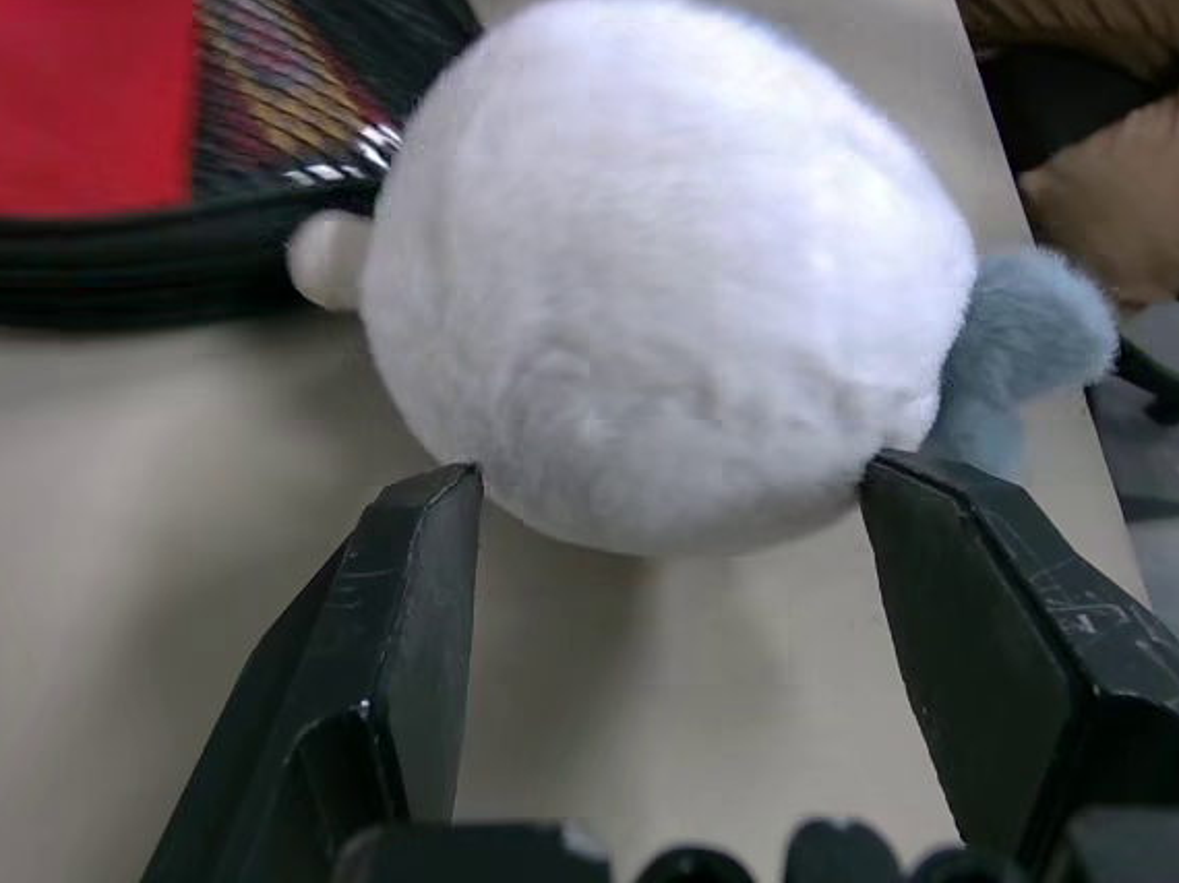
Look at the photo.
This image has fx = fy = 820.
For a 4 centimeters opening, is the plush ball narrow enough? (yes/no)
No
